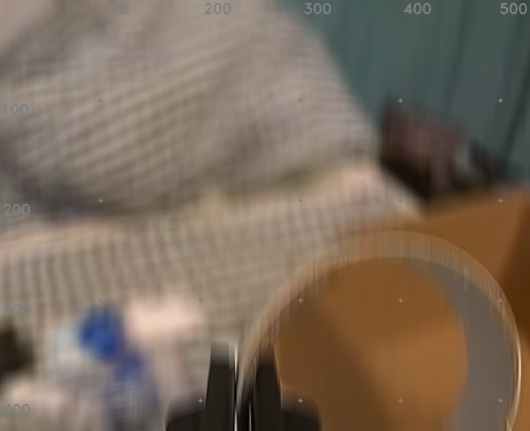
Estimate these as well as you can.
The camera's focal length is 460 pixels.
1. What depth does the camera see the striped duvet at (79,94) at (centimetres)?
44.1 cm
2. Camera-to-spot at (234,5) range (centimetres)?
57.1 cm
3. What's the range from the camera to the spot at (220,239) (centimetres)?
52.5 cm
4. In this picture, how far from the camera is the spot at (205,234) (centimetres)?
53.0 cm
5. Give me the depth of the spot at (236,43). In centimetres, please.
55.1 cm
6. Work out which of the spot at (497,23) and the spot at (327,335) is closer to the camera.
The spot at (327,335)
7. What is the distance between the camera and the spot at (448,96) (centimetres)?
202.6 cm
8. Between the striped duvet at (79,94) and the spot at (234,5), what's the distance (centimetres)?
25.5 cm
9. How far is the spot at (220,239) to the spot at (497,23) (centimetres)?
199.1 cm
